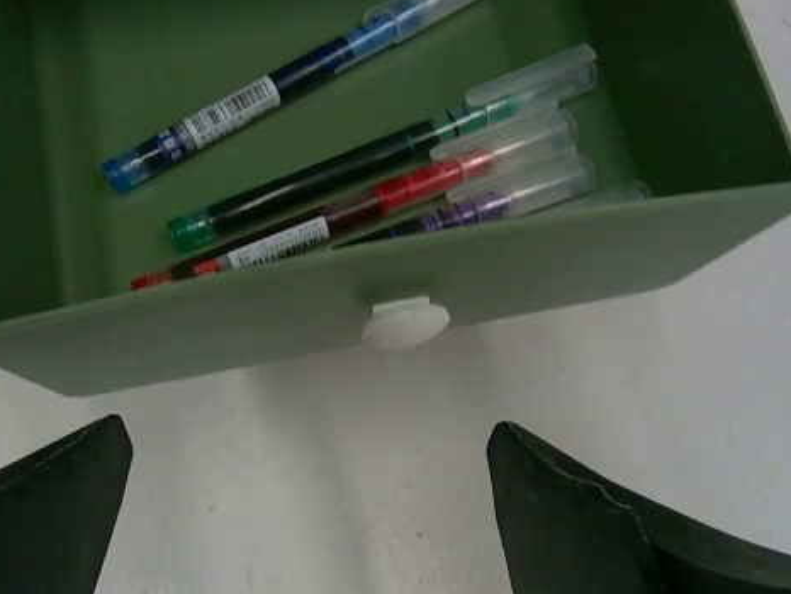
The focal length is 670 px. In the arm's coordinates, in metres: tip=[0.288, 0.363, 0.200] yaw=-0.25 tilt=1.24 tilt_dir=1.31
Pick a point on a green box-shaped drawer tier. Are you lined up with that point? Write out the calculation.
Green box-shaped drawer tier: at (87, 46)
Spot straight below the gripper: (306, 526)
Offset right in the picture ≈ -0.073 m
Offset up in the picture ≈ 0.132 m
Picture right, in the arm's axes = (cos(yaw), sin(yaw)) = (cos(-0.25), sin(-0.25)) = (0.969, -0.247)
Picture up, in the arm's axes = (-sin(yaw), cos(yaw)) = (0.247, 0.969)
Move = offset right × picture right + offset up × picture up = -0.073 × (0.969, -0.247) + 0.132 × (0.247, 0.969) = (-0.038, 0.146) m
Target = tip + move = (0.288, 0.363) + (-0.038, 0.146) = (0.250, 0.509) m
Length of the move = √((-0.038)² + 0.146²) = 0.151 m
Lined up (within 0.02 m)? 0.151 ≥ 0.02, so no
